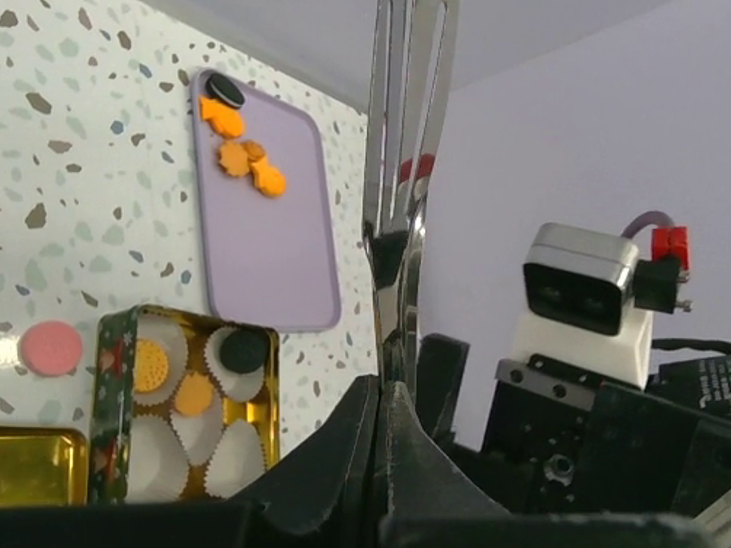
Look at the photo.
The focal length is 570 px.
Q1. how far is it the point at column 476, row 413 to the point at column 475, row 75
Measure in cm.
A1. 57.4 centimeters

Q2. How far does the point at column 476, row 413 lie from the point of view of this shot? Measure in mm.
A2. 946 millimeters

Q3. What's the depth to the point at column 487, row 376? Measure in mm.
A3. 940 millimeters

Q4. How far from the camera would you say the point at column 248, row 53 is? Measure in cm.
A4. 75.7 centimeters

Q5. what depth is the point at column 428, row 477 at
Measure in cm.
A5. 8.0 centimeters

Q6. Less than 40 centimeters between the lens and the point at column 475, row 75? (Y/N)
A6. N

